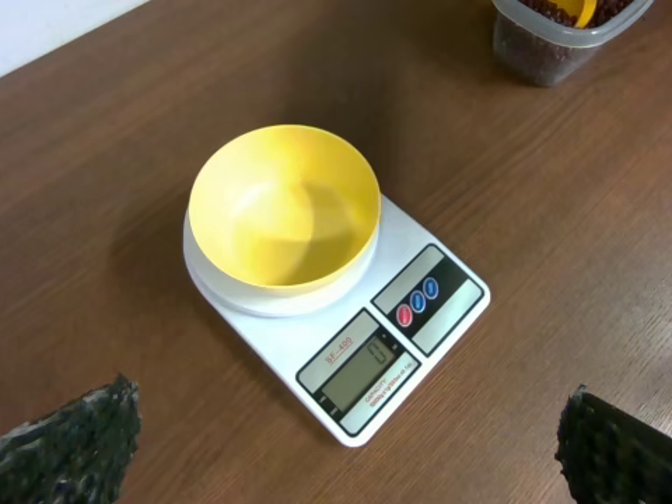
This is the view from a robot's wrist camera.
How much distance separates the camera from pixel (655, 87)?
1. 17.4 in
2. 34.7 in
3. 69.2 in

1.

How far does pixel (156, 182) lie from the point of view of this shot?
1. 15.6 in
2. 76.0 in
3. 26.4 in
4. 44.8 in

1.

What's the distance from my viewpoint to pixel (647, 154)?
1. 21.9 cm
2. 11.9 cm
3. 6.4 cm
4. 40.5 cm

4.

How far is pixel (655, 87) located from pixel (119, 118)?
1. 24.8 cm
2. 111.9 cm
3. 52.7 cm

3.

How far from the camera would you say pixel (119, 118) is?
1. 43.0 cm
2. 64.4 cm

1.

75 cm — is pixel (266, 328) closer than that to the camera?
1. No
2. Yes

2.

